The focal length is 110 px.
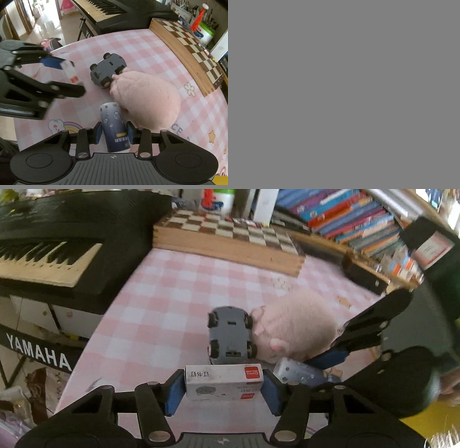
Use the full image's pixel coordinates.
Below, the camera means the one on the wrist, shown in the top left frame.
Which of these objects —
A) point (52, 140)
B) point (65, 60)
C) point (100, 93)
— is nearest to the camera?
point (52, 140)

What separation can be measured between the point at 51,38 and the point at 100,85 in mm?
878

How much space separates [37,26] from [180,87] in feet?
8.972

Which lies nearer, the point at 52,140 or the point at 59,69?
the point at 52,140

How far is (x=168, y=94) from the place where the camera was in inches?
4.73

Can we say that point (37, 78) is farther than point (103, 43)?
No

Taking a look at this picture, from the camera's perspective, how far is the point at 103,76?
0.161 metres

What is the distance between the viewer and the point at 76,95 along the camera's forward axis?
128 millimetres

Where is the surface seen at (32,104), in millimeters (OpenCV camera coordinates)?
(-70, 5, 70)

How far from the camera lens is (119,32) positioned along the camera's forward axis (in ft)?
0.886

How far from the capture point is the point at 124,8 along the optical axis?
0.999ft

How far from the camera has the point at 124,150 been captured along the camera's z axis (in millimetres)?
116

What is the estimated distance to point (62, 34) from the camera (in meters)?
1.341

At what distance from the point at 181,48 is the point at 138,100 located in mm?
224

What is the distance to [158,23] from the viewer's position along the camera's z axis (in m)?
0.250

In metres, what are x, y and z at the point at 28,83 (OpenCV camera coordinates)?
(-0.081, -0.014, 0.075)

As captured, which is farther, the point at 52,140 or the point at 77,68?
the point at 77,68

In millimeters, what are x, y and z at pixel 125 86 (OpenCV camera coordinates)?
(14, -16, 138)

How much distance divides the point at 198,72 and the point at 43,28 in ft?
8.113

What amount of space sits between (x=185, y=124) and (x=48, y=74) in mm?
311

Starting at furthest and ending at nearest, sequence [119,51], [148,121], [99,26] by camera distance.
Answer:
[99,26], [119,51], [148,121]

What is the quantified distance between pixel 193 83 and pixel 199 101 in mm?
52

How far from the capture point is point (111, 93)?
151mm
